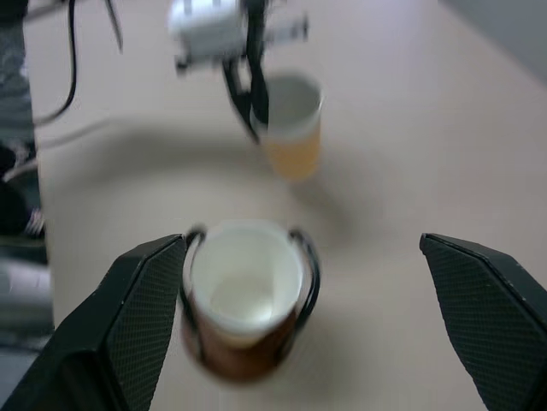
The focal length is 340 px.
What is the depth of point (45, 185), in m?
0.370
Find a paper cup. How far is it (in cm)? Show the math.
Location: (291, 136)
Edge pixels: (252, 125), (320, 128)
Size in pixels = sqrt((320 - 252)^2 + (128 - 125)^2) = 68 px
Actual size ≈ 6.4 cm
Depth = focal length * actual size / size in pixels = 340 * 6.4 / 68 = 32.0 cm
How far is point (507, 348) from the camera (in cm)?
6.6
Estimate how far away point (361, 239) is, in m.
0.367
